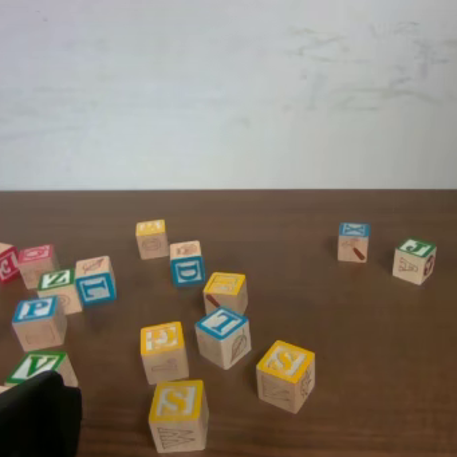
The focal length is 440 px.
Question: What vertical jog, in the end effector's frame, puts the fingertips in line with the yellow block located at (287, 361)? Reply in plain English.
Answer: The gripper's vertical error to the yellow block located at (287, 361), expressed in its own frame, is 126 mm down.

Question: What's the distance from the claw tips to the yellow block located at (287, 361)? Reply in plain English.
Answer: The yellow block located at (287, 361) is located 205 mm from the end effector's fingertips.

